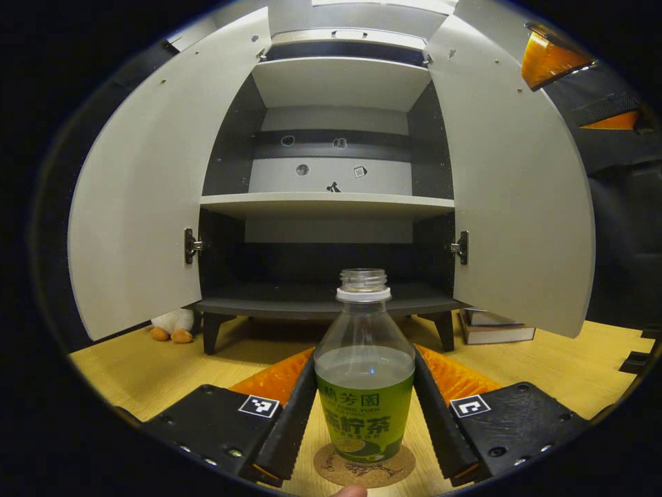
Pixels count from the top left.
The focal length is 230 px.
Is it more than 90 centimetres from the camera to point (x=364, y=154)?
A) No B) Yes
A) No

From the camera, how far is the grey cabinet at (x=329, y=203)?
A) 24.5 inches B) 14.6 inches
B) 14.6 inches

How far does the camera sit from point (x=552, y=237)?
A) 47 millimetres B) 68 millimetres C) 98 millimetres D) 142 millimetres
D) 142 millimetres

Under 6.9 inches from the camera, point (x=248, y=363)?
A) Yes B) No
B) No

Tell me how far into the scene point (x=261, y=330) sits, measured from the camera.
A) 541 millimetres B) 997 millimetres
A) 541 millimetres

